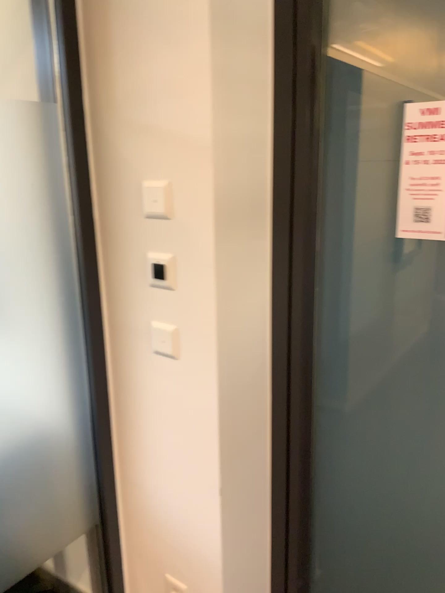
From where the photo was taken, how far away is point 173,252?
47.4 inches

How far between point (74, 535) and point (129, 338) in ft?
2.08

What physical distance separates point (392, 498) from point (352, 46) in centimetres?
233

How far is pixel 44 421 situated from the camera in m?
1.33

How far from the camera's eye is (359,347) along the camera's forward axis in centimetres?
329

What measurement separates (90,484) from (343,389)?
7.05ft

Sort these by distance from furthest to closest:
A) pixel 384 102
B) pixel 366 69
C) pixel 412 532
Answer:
pixel 384 102 > pixel 366 69 > pixel 412 532

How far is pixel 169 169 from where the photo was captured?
1171mm

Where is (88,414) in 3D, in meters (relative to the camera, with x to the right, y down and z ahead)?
(-0.39, 0.37, 1.47)

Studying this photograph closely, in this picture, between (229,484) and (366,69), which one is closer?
(229,484)

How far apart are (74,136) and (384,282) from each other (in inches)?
108

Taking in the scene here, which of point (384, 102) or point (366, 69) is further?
point (384, 102)

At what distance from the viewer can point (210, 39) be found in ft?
3.41

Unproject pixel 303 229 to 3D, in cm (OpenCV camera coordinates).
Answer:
(21, -16, 128)

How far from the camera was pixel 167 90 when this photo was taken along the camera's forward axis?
1.13 metres

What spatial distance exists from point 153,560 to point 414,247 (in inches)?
120

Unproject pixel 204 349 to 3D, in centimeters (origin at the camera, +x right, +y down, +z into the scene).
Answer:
(-4, 15, 122)

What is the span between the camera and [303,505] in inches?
58.7

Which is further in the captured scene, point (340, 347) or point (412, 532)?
point (340, 347)

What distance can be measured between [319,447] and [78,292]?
1994mm

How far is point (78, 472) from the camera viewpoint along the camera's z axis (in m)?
1.47

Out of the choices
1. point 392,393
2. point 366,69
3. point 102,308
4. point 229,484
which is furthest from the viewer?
point 392,393

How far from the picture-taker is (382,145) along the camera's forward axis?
301cm
